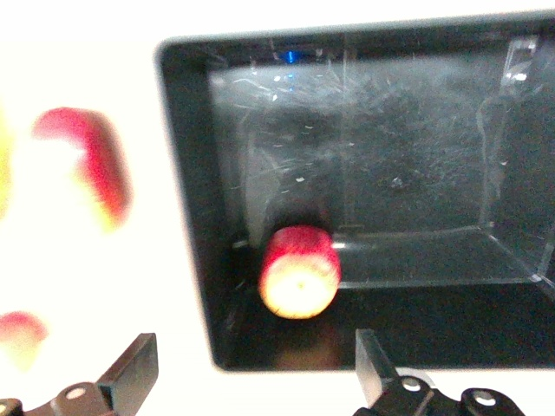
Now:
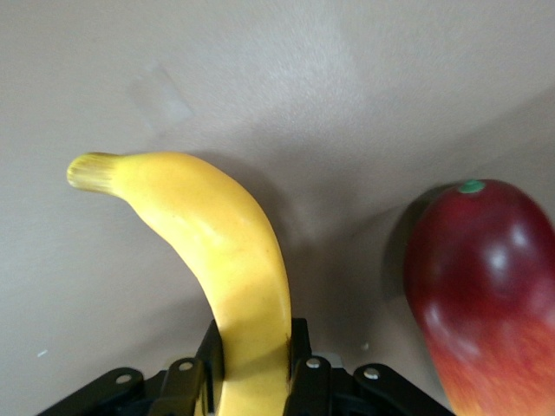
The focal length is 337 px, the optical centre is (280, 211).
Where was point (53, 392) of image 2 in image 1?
out of view
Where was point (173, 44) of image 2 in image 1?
out of view
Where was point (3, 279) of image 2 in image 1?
out of view
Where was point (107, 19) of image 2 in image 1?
out of view
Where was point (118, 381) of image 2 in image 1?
on the gripper
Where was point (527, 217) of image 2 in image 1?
[84, 124]
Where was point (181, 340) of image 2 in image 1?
out of view
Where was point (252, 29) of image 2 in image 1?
out of view
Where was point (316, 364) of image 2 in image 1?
on the gripper
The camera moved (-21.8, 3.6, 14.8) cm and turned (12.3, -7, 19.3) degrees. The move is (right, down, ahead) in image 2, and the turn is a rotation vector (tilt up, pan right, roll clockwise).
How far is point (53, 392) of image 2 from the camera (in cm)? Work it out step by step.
Match in image 1: out of view, so can't triangulate
Estimated depth ≈ 20.4 cm
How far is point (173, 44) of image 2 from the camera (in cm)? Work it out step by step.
Match in image 1: out of view, so can't triangulate
Estimated depth ≈ 15.5 cm
